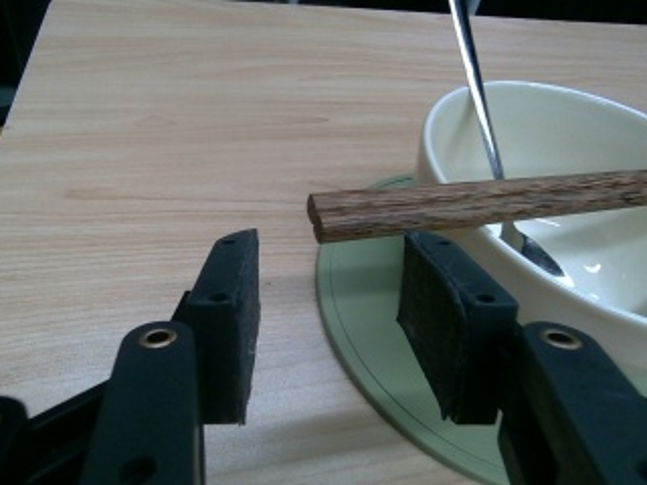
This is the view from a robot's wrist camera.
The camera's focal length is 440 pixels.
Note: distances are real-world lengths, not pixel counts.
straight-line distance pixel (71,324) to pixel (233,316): 0.113 metres
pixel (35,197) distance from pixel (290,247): 0.118 metres
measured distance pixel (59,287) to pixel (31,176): 0.069 metres
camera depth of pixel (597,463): 0.049 metres
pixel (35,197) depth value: 0.189 metres
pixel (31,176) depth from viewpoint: 0.196 metres
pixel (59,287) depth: 0.162 metres
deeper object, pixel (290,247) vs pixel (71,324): pixel (290,247)
